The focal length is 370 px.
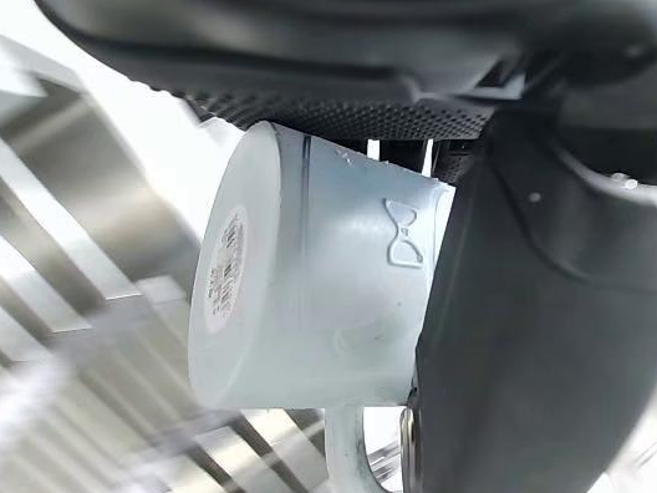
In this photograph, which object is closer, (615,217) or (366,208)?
(615,217)

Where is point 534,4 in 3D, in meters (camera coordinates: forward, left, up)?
(0.037, -0.021, 0.025)

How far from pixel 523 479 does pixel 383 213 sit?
0.168 feet

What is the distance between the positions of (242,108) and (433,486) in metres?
0.077

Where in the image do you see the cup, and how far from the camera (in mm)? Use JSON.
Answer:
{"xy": [319, 291], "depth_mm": 69}

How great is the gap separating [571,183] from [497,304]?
1.9 cm

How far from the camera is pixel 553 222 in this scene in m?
0.043

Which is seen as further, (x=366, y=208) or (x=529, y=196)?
(x=366, y=208)

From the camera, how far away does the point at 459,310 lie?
0.179 ft

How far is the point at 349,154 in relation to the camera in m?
0.076

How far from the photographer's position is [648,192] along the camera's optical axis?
39 mm

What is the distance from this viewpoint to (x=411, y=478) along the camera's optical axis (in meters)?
0.072

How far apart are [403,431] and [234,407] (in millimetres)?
34

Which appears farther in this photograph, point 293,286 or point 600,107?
point 293,286

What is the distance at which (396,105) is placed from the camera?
0.061 meters

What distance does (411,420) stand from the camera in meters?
0.072

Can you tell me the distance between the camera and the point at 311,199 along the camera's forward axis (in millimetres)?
69

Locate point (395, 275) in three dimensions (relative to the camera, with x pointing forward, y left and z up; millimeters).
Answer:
(73, -13, -6)
